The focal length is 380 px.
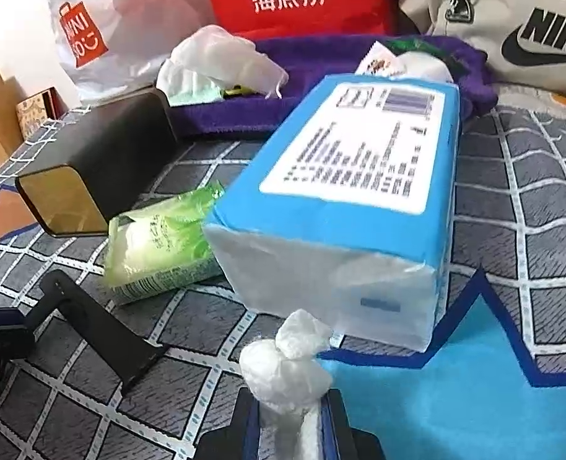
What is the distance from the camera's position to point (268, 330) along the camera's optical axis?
0.538ft

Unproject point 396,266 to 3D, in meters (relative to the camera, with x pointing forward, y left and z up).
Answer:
(0.117, -0.036, -0.011)

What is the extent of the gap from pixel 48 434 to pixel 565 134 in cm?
42.4

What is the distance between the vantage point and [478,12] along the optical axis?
1.082 feet

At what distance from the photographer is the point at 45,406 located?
153 millimetres

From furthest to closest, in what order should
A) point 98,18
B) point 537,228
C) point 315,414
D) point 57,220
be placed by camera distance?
point 98,18 > point 57,220 > point 537,228 > point 315,414

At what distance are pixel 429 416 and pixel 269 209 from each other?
97 mm

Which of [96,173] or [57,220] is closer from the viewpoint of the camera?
[96,173]

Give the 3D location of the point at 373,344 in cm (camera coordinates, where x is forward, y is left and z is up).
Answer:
(14.9, -3.7, -4.6)

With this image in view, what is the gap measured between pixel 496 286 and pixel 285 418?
11.9 centimetres

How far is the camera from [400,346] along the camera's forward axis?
5.73 inches

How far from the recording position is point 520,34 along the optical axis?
311mm

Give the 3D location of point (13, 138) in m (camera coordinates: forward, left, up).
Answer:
(0.833, 0.721, 0.287)

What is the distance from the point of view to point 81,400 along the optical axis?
0.500 ft

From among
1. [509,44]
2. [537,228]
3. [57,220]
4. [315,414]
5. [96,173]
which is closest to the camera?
[315,414]

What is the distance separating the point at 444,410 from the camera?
0.121 meters

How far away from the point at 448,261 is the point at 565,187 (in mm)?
103

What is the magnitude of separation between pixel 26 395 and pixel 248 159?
0.217m

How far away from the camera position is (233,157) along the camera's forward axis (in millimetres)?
291

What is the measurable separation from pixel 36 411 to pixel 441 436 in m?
0.193

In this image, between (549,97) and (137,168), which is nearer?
(137,168)

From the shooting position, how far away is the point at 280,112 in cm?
27.9
